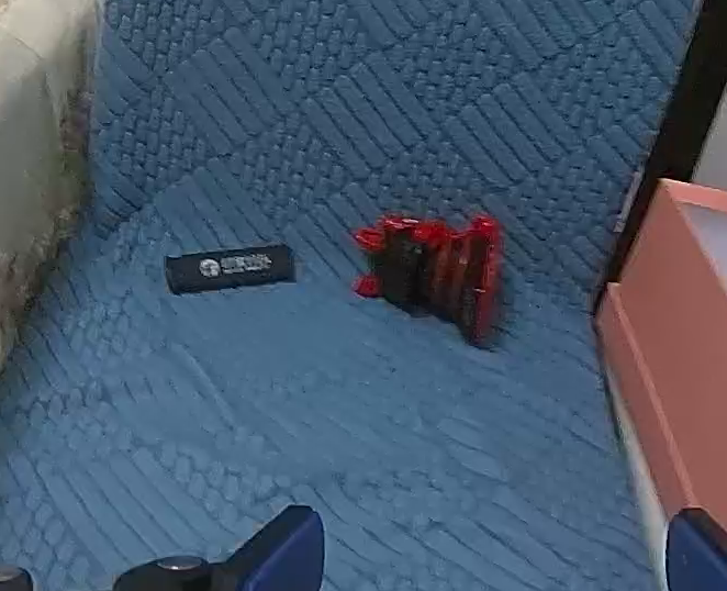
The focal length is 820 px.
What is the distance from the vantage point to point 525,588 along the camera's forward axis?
14.72 inches

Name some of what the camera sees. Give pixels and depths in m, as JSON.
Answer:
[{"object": "small black stick", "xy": [231, 272], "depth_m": 0.517}, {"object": "blue quilted seat", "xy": [324, 457], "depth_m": 0.422}]

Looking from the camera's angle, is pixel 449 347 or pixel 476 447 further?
pixel 449 347

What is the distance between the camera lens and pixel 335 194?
1.723 ft

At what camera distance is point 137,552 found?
35.5 centimetres

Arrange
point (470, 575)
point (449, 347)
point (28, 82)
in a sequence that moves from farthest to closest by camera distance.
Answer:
point (449, 347), point (28, 82), point (470, 575)

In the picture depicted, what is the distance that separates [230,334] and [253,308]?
0.096 feet

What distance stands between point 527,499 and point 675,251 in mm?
171

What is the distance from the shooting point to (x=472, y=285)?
19.44 inches

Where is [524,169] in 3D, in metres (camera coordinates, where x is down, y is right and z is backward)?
(-0.081, 0.101, -0.515)

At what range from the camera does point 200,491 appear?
1.280ft

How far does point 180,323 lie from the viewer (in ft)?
1.590

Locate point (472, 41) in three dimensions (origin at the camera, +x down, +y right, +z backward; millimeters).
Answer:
(-153, 62, -474)

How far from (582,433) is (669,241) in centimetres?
12.6

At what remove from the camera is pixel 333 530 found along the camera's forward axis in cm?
38.3

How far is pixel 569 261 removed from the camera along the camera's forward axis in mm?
546

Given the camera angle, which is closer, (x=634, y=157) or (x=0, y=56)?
(x=0, y=56)

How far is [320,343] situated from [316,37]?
182mm
